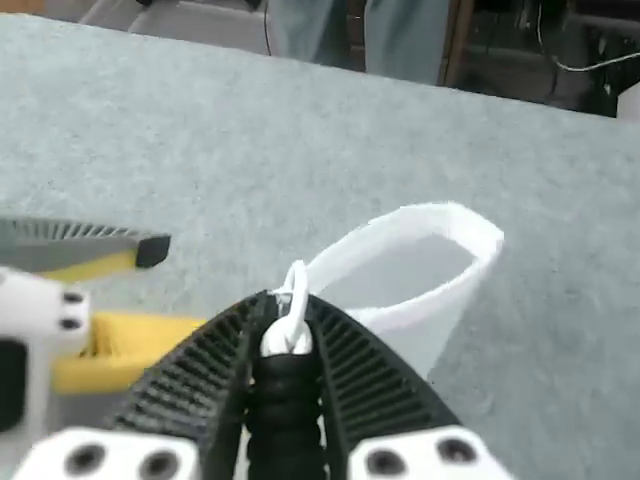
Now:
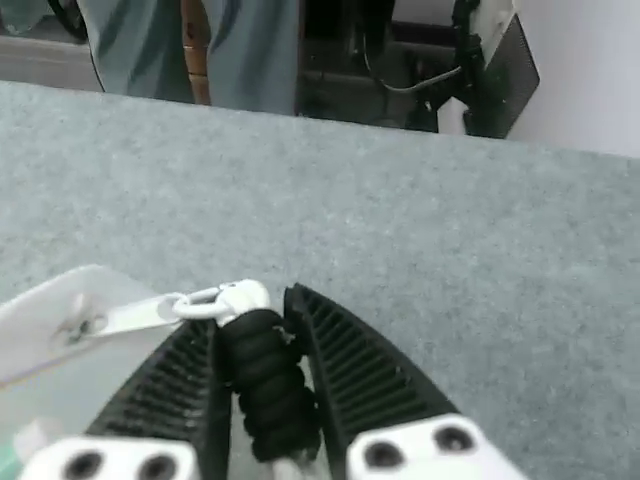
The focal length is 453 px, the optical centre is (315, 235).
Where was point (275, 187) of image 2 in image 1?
[492, 173]
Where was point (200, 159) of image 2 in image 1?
[422, 136]
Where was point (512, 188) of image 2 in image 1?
out of view
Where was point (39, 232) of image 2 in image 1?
[283, 181]
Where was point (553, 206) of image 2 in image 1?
out of view
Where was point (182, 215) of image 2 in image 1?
[401, 185]
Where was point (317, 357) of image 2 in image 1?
on the gripper
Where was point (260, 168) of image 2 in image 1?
[479, 152]
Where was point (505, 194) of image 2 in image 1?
out of view
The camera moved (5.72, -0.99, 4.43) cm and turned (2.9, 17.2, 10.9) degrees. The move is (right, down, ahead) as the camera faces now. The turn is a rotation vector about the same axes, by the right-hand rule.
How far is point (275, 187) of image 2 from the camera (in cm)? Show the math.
Match in image 1: (492, 173)
Lens distortion: small
With the camera's turn undone = (492, 173) rotated by (-2.9, -17.2, -10.9) degrees = (336, 182)
Disparity in x = 336 - 275 = 61 px
Pixels from centre = 336 - 315 = 21 px
Depth = (focal length * move right - pixels from centre * move ahead) / disparity = (453 * 5.72 - 21 * 4.43) / 61 = (2591.16 - 93.03) / 61 = 2498.13 / 61 = 41.0 cm
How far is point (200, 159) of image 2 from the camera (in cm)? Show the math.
Match in image 1: (422, 136)
Lens distortion: small
With the camera's turn undone = (422, 136) rotated by (-2.9, -17.2, -10.9) degrees = (267, 156)
Disparity in x = 267 - 200 = 67 px
Pixels from centre = 267 - 315 = -48 px
Depth = (focal length * move right - pixels from centre * move ahead) / disparity = (453 * 5.72 - (-48) * 4.43) / 67 = (2591.16 - (-212.64)) / 67 = 2803.8 / 67 = 41.8 cm
